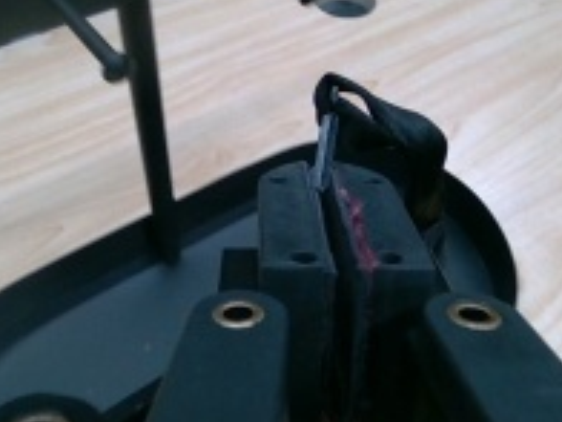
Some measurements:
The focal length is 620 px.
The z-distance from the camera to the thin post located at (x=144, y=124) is 9.7 in.
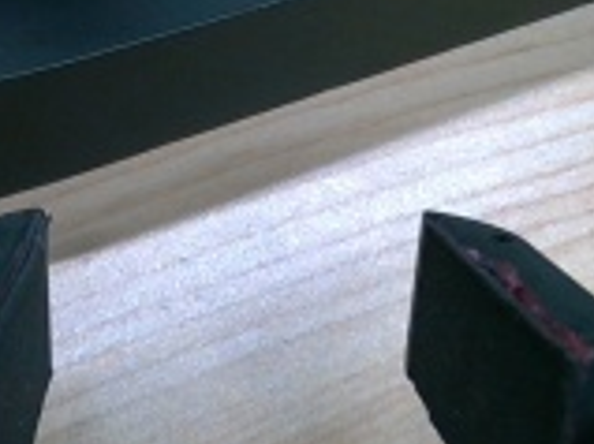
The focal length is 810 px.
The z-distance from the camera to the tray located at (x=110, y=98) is 4.6 in.
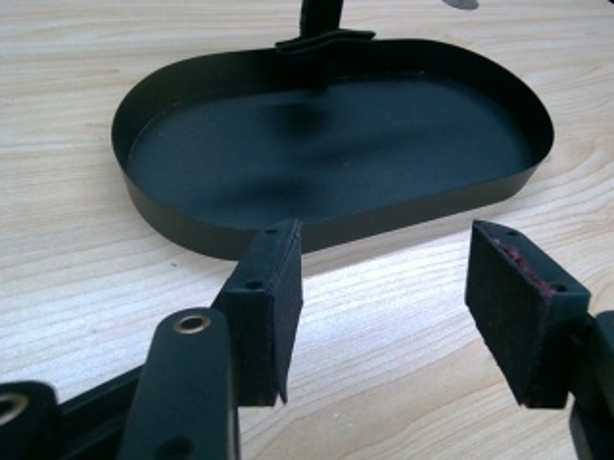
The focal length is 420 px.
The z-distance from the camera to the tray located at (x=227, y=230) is 8.1 in.
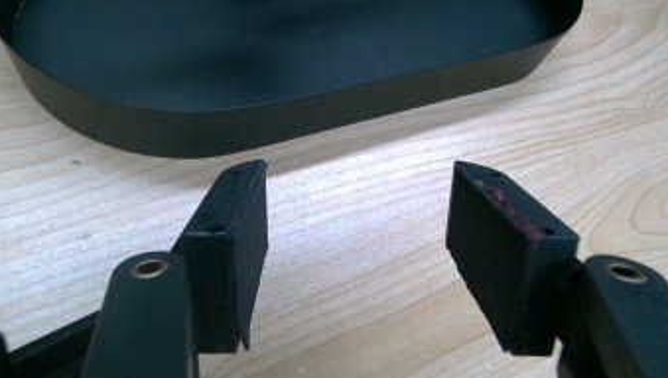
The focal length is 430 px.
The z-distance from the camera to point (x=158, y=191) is 6.2 in.
